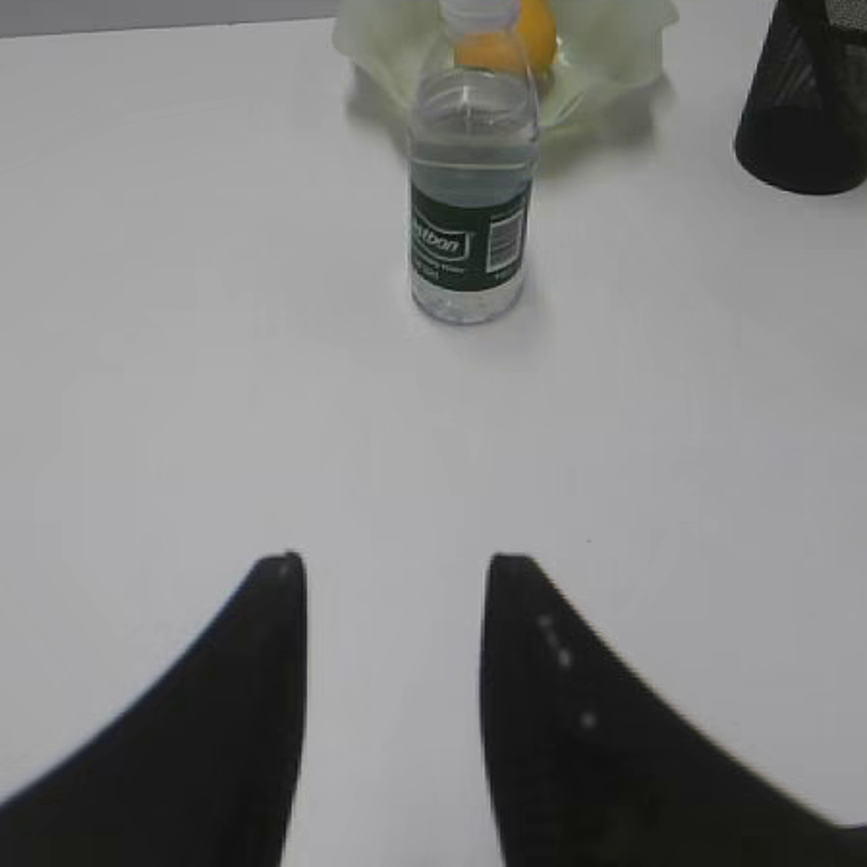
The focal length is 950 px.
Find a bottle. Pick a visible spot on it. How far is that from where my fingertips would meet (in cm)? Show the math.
Where the fingertips would meet: at (392, 651), depth ≈ 12.0 cm
Bottle: at (475, 105), depth ≈ 40.3 cm
Forward = object depth - fingertip depth = 40.3 - 12.0 = 28.3 cm
Right of the fingertips ≈ 4.2 cm
Down from the fingertips ≈ -14.8 cm
Distance = sqrt(forward^2 + right^2 + down^2) = sqrt(28.3^2 + 4.2^2 + (-14.8)^2) = 32.2 cm
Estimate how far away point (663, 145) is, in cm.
58.2
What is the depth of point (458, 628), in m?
0.373
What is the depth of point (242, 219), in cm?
54.5
